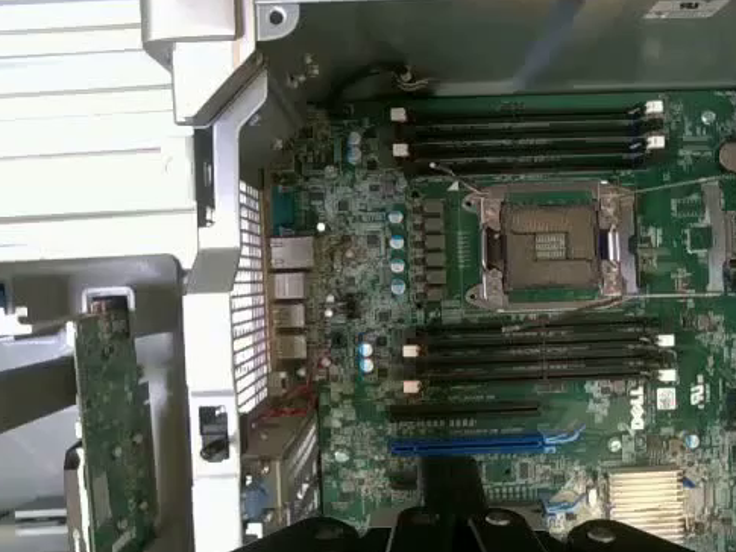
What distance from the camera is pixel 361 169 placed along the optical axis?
0.360 m

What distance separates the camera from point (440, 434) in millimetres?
355

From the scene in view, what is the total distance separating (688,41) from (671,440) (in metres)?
0.225

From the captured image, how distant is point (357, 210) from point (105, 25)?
0.671 feet

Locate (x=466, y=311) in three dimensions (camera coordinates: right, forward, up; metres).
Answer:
(0.059, 0.355, -0.021)

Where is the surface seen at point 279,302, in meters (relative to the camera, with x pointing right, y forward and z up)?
(-0.049, 0.340, -0.015)

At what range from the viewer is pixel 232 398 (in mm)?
211

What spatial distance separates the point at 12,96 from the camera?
0.397m

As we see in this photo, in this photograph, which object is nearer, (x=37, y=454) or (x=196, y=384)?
(x=196, y=384)

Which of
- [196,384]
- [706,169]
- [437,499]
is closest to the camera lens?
[437,499]

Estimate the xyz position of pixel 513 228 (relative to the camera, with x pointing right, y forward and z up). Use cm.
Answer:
(8.7, 35.1, 2.8)

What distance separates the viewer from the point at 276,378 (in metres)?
0.332

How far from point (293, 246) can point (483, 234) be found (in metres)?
0.110

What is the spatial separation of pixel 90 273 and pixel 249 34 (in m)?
0.233

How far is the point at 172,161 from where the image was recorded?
388mm

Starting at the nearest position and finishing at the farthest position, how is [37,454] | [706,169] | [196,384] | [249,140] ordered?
1. [196,384]
2. [249,140]
3. [706,169]
4. [37,454]

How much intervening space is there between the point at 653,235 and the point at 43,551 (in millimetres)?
425

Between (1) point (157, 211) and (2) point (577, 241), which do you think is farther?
(1) point (157, 211)

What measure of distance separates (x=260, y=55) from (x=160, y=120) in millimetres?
194

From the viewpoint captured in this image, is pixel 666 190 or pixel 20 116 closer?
pixel 666 190

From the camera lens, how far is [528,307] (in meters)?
0.352

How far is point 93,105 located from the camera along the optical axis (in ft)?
1.289

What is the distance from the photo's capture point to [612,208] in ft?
1.137
